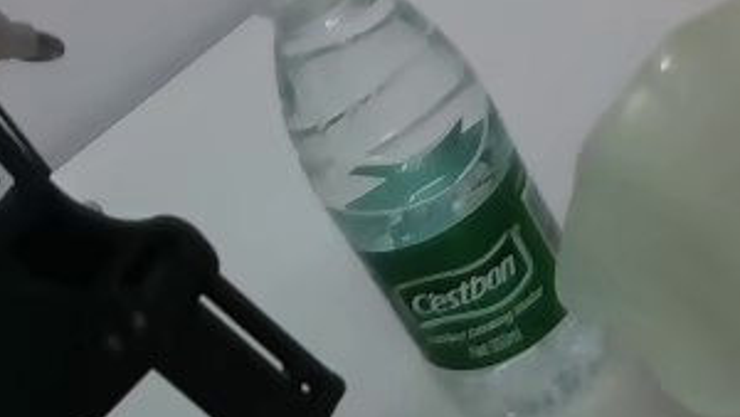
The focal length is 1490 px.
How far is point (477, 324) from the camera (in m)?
0.46
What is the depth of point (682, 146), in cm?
48.1
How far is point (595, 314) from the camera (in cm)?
42.4
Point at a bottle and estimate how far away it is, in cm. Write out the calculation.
Pixel: (400, 141)
Opposite edges: (332, 211), (493, 106)
Apparent span = √((493 − 332)² + (211 − 106)²) = 192 px
Actual span ≈ 5.6 cm
Depth = focal length × actual span ÷ apparent span = 1490 × 5.6 ÷ 192 = 43.5 cm
